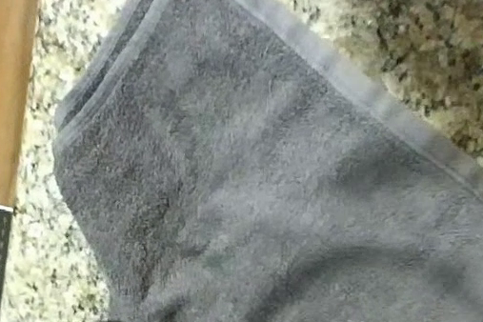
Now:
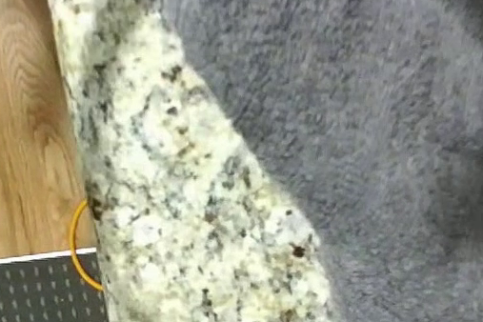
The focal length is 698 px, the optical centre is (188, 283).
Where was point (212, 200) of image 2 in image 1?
[70, 228]
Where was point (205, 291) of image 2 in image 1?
[54, 270]
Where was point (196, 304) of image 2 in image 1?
[48, 275]
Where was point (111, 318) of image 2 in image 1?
[8, 267]
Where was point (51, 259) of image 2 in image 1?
hidden
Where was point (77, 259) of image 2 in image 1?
hidden
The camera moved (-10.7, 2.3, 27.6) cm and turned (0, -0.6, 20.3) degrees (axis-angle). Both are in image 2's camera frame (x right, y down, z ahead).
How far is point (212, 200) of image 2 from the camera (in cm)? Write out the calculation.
In image 1: (70, 228)
Lens distortion: small
With the camera's turn undone = (70, 228) rotated by (0, 0.6, -20.3) degrees = (66, 271)
Parallax in x = 66 - 212 = -146 px
Pixels from centre = 66 - 188 = -122 px
Depth = (focal length × move right - pixels from centre × move ahead) / parallax = (698 × (-10.7) - (-122) × 27.6) / (-146) = (-7468.6 - (-3367.2)) / (-146) = -4101.4 / (-146) = 28.1 cm
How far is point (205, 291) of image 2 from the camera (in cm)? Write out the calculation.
In image 1: (54, 270)
Lens distortion: small
With the camera's turn undone = (54, 270) rotated by (0, 0.6, -20.3) degrees = (65, 316)
Parallax in x = 65 - 205 = -140 px
Pixels from centre = 65 - 188 = -123 px
Depth = (focal length × move right - pixels from centre × move ahead) / parallax = (698 × (-10.7) - (-123) × 27.6) / (-140) = (-7468.6 - (-3394.8)) / (-140) = -4073.8 / (-140) = 29.1 cm
